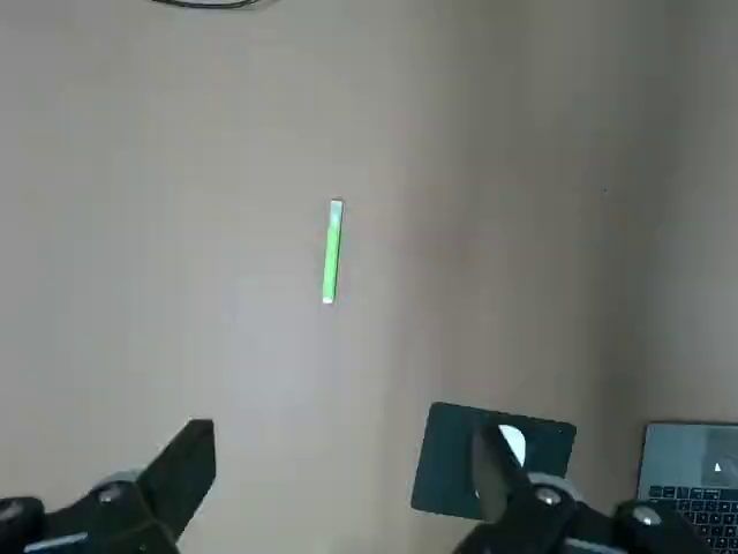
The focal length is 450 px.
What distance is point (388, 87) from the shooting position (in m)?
0.56

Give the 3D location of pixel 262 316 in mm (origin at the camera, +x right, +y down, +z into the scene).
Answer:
(-145, 45, 598)

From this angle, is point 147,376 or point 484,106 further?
point 147,376

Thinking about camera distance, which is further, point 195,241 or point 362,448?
point 362,448

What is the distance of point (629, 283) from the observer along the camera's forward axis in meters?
0.60

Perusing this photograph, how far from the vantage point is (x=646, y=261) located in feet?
1.95

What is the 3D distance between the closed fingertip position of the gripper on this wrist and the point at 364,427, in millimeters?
486

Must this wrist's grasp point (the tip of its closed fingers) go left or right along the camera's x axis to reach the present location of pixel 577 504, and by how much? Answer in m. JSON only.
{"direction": "right", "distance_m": 0.052}

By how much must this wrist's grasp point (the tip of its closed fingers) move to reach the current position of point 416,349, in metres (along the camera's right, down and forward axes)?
(0.070, 0.038, 0.449)

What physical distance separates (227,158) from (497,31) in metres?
0.38

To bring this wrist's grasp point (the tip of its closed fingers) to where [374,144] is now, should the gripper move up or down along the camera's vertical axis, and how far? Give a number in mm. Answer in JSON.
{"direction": "up", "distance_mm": 228}

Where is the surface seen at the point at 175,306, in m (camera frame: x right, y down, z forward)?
(-0.260, 0.031, 0.595)

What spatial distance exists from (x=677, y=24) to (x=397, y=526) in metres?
0.76

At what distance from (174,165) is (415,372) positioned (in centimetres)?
41.7

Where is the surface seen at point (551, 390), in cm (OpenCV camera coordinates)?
(24.9, 14.8, 61.4)

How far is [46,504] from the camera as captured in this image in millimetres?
629

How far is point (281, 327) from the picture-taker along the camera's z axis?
60.0 centimetres

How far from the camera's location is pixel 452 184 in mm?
578

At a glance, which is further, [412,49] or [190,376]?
[190,376]

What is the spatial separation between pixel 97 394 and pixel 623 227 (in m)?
0.74

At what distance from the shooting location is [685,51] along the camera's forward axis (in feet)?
1.84

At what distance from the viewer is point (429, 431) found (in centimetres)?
61.9

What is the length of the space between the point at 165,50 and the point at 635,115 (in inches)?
23.72

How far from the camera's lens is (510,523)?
85 millimetres

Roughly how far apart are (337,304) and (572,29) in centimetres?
45.8
